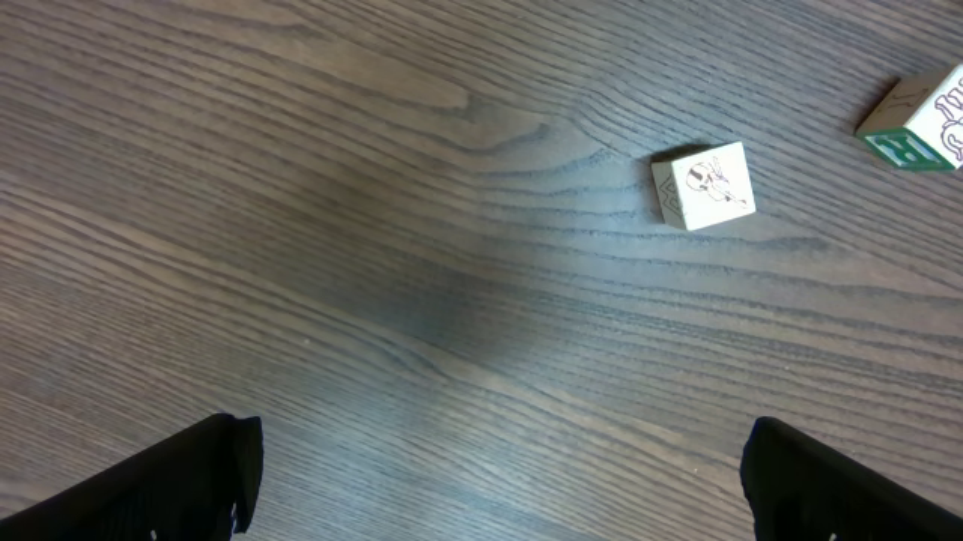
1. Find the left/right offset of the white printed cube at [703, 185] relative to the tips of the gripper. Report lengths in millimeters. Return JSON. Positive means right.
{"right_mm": 92}
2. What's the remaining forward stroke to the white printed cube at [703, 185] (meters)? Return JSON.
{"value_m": 0.127}
